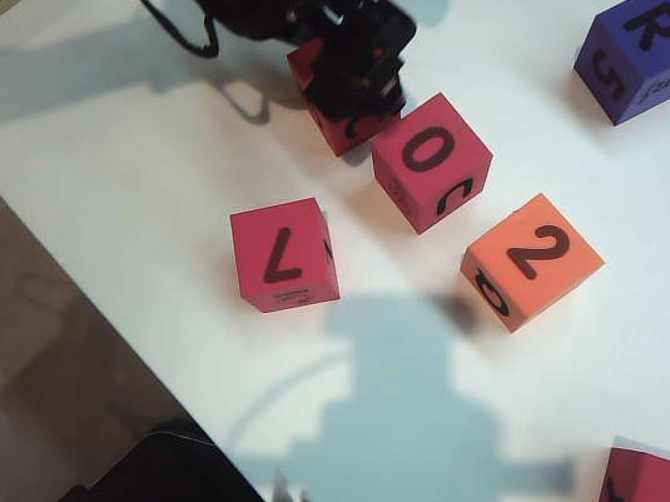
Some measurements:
the on-screen vertical direction for getting the orange block at column 531, row 258 to the red cube at column 431, row 158 is up
direction to move the red block at column 283, row 251 to reach the purple cube at column 648, row 45, left or right: right
To place the orange block at column 531, row 258 at the purple cube at column 648, row 45, the robot would have to move it horizontally to the right in the image.
In image terms, the vertical direction the red cube at column 431, row 158 must move to reach the red block at column 283, row 251 is down.
The side of the image the red cube at column 431, row 158 must move toward to reach the purple cube at column 648, row 45 is the right.
